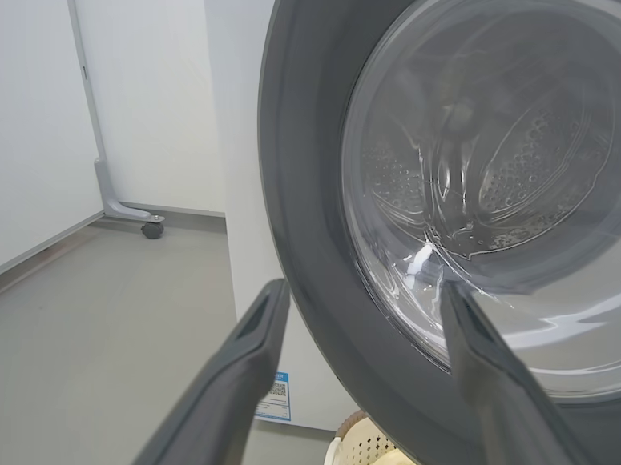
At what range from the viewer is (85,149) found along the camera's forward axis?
1165mm

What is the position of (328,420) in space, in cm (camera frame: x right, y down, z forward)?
(2.7, 27.4, 57.3)

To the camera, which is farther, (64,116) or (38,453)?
(64,116)

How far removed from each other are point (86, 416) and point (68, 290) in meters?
0.412

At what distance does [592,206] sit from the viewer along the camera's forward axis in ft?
1.202

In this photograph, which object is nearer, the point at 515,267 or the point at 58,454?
the point at 515,267

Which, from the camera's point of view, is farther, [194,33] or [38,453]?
[194,33]

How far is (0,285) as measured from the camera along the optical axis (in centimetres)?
101.1

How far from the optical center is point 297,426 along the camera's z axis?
0.623 meters

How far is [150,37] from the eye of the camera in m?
1.046

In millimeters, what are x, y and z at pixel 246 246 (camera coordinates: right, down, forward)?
(-72, 16, 466)

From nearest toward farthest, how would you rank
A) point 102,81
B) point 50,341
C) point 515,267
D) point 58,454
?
point 515,267 → point 58,454 → point 50,341 → point 102,81

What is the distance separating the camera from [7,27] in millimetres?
906

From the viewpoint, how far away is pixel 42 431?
0.642m

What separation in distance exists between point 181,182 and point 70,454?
0.777 meters

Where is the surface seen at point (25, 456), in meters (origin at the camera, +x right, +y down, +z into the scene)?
(-0.409, 0.324, 0.605)

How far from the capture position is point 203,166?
118.3 centimetres

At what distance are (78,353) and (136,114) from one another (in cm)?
65.9

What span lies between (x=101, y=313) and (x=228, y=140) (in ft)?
2.213

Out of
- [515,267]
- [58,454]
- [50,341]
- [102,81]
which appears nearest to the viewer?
[515,267]

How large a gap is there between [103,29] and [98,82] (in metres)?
0.139

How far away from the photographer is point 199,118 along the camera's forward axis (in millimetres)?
1114

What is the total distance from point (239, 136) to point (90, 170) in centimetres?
96.3
